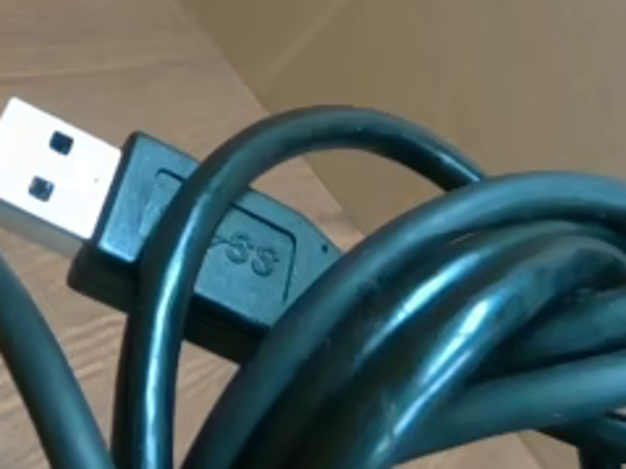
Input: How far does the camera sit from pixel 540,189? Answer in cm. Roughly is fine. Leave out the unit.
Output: 10
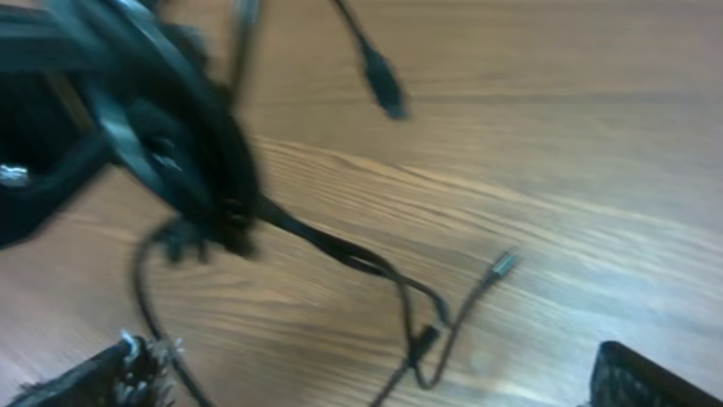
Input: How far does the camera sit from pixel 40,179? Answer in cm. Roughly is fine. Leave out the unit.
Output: 14
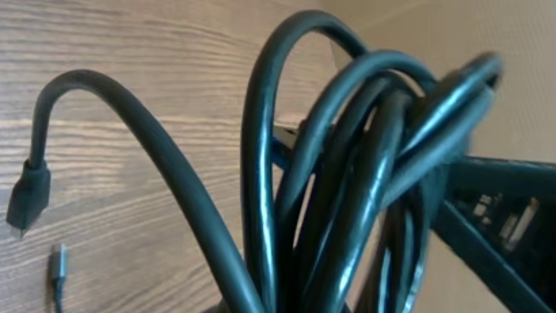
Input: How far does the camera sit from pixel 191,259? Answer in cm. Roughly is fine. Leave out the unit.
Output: 47
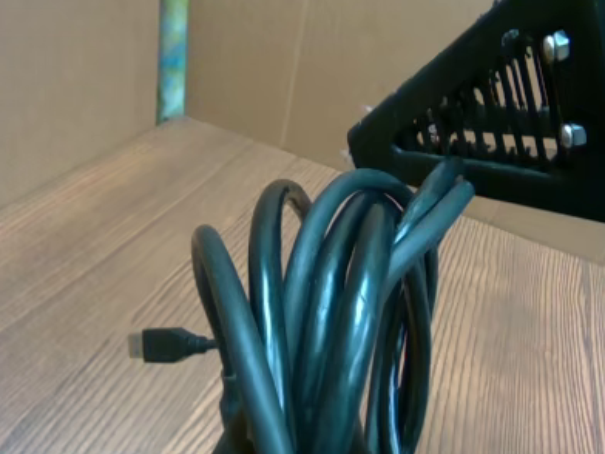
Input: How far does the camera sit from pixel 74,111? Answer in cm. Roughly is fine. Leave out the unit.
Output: 71
